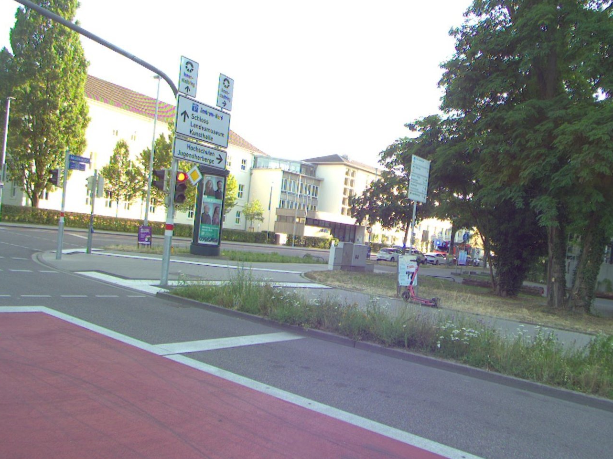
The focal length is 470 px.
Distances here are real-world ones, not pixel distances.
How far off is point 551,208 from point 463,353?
7723mm

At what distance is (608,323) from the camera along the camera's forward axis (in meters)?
13.3

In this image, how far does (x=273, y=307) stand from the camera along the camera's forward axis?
9.71 m

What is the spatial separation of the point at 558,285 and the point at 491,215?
6.03m

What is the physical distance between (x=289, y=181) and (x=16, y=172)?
1659 inches

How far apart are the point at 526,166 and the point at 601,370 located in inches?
349

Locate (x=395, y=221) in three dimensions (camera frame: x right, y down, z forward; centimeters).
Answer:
(701, -61, 3644)

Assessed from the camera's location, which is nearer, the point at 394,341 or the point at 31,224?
the point at 394,341

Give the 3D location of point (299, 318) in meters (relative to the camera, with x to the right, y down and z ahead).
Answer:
(-0.13, 1.62, 8.89)

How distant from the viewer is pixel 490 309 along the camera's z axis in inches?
499

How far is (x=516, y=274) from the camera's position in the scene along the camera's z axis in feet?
64.7

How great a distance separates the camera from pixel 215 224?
80.9 ft

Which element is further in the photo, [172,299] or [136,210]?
[136,210]

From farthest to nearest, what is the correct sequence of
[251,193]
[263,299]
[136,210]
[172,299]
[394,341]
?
1. [251,193]
2. [136,210]
3. [172,299]
4. [263,299]
5. [394,341]

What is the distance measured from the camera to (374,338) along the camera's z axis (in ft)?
26.6

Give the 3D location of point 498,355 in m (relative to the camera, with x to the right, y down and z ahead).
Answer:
(2.97, 1.87, 7.03)

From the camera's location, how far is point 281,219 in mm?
68274

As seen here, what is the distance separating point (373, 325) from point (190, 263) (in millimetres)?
13456

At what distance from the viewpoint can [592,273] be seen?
569 inches

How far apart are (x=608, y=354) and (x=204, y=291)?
800cm

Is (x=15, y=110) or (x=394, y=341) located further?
(x=15, y=110)

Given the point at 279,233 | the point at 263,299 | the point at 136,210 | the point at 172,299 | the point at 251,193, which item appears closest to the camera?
the point at 263,299

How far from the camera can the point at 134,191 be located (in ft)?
155
